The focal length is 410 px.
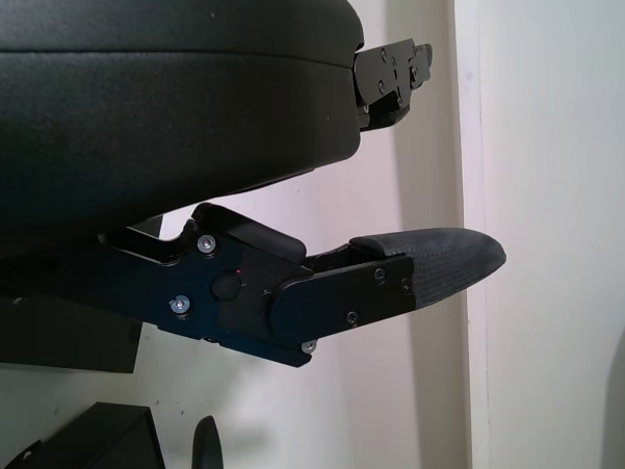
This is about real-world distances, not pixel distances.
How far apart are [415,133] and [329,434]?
39.8 centimetres

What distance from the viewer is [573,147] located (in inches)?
18.03

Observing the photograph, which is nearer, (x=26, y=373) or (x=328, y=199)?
(x=26, y=373)

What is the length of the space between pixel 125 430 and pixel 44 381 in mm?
36

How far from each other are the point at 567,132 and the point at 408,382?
0.374 meters

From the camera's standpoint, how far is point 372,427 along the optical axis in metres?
0.588

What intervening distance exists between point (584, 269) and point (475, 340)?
0.508 feet

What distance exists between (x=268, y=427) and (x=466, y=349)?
11.14 inches

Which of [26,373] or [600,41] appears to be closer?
[26,373]

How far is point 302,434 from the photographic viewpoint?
1.426ft

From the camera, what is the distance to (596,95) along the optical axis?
1.459 feet

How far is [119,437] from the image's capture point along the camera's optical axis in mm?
160

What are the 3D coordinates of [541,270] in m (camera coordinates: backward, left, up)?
(-0.490, -0.278, -0.044)

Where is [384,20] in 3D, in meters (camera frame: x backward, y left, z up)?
(-0.482, -0.086, 0.256)

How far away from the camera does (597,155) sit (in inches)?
17.97

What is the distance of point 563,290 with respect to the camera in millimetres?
491

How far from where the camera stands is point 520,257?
1.608ft

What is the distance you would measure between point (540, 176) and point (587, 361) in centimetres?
24.3

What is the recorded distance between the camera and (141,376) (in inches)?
8.25

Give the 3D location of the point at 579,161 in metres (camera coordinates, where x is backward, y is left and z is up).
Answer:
(-0.460, -0.307, 0.084)
